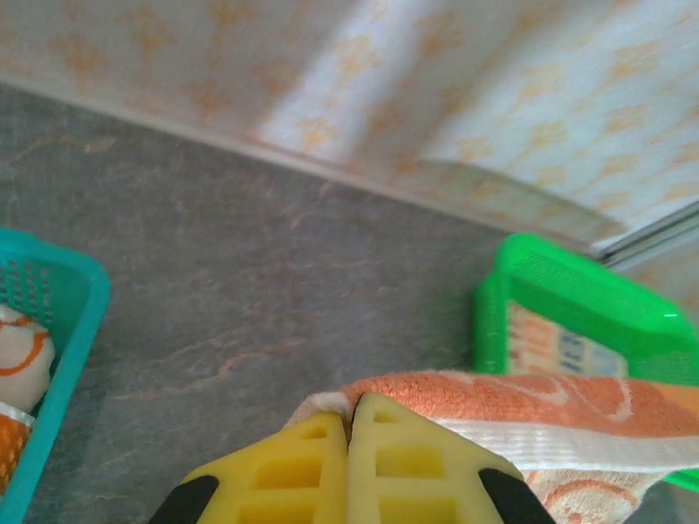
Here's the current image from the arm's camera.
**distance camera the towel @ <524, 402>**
About 0.13 metres.

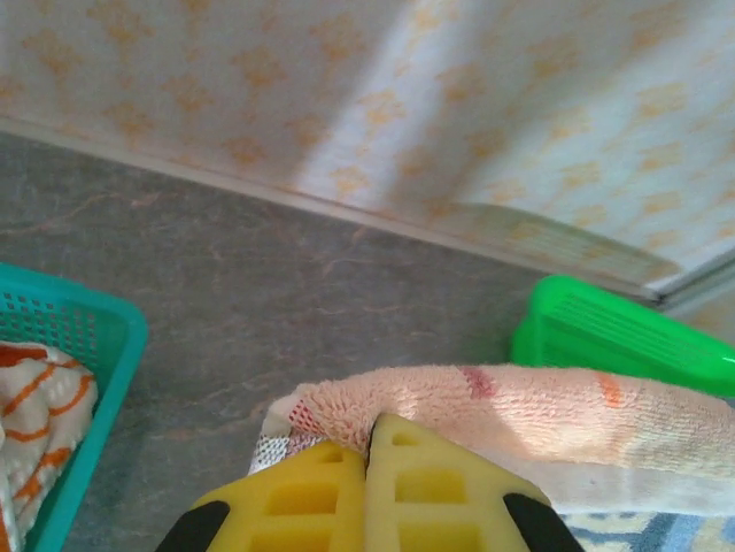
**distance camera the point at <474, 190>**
About 0.63 metres.

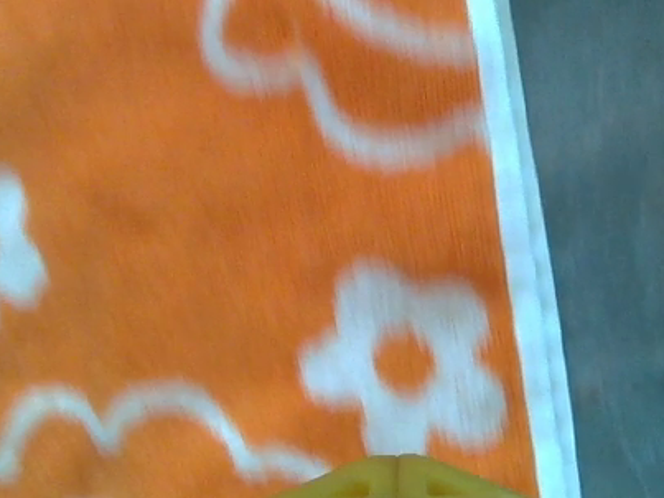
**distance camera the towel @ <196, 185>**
About 0.18 metres.

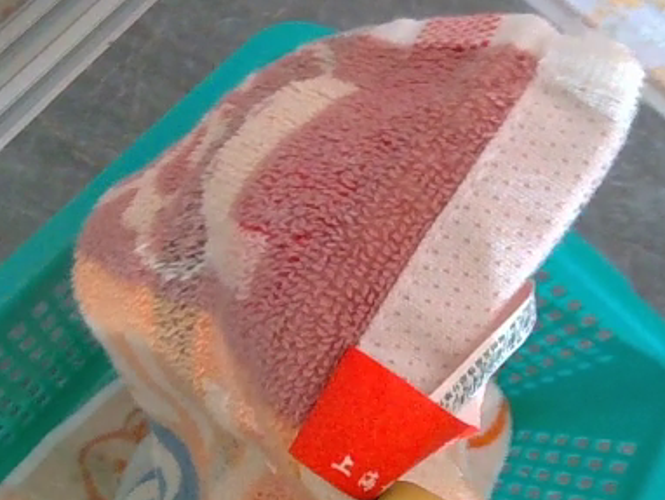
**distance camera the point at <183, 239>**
About 0.10 metres.

